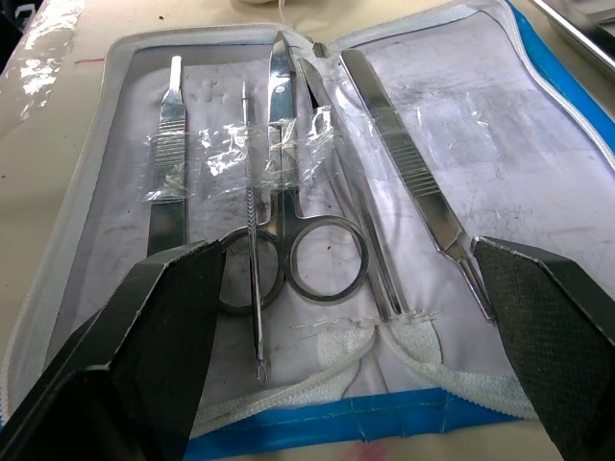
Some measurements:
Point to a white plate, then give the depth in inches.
No white plate in view, so I can't say.
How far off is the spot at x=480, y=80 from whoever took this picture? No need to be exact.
6 inches.
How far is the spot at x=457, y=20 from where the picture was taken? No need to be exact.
7 inches.
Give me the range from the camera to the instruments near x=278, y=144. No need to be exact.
5 inches.
